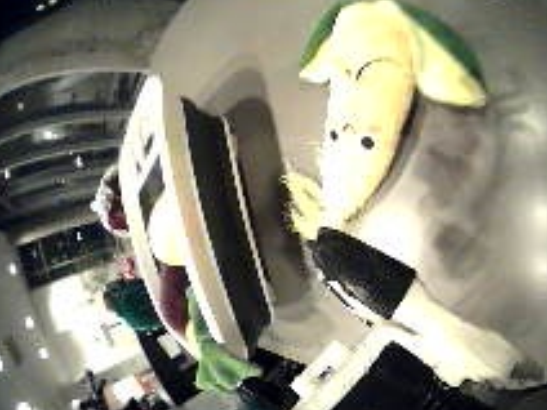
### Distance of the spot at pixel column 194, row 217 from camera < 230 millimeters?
yes

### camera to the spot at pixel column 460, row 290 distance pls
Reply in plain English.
About 111 millimeters.

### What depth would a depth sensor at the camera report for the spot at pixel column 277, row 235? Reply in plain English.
Estimated at 251 millimeters.

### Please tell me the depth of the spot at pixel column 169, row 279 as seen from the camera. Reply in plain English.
I'd say 260 millimeters.

